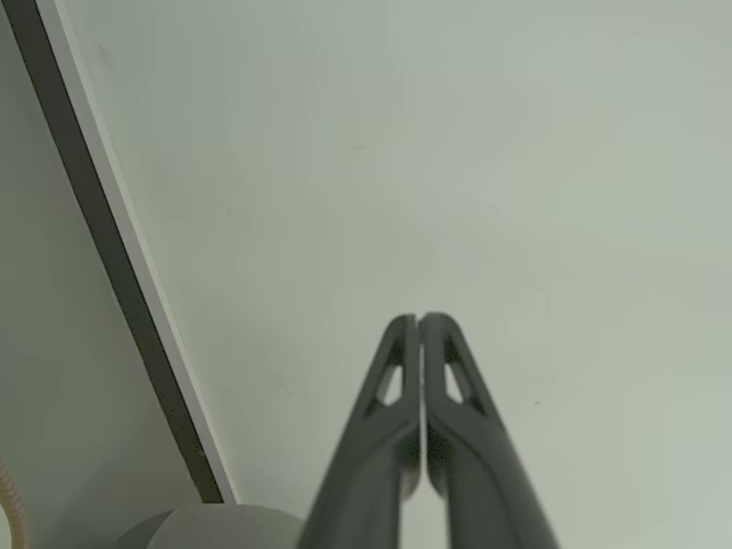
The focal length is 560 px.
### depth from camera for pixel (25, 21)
Around 25.1in.

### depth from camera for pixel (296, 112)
Around 25.6in.

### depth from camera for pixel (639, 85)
Around 22.9in.

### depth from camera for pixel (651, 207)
Around 25.3in.

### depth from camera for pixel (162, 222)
Around 29.4in.

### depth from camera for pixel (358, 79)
Around 24.5in.

